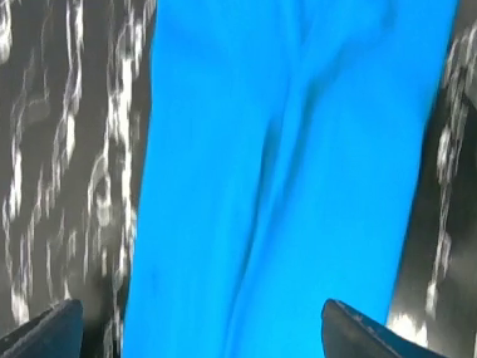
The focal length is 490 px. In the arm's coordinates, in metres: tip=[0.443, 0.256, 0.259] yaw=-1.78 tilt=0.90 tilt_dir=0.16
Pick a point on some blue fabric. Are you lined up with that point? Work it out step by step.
Blue fabric: pixel (299, 48)
Going straight down, the gripper lands at: (334, 254)
Gap right in the image ≈ -0.023 m
Gap up in the image ≈ 0.152 m
Image right, in the arm's axes = (cos(yaw), sin(yaw)) = (cos(-1.78), sin(-1.78)) = (-0.208, -0.978)
Image up, in the arm's axes = (-sin(yaw), cos(yaw)) = (0.978, -0.208)
Move = gap right × image right + gap up × image up = -0.023 × (-0.208, -0.978) + 0.152 × (0.978, -0.208) = (0.153, -0.009) m
Target = tip + move = (0.443, 0.256) + (0.153, -0.009) = (0.596, 0.247) m
Length of the move = √(0.153² + (-0.009)²) = 0.153 m
Lined up (within 0.02 m)? 0.153 ≥ 0.02, so no
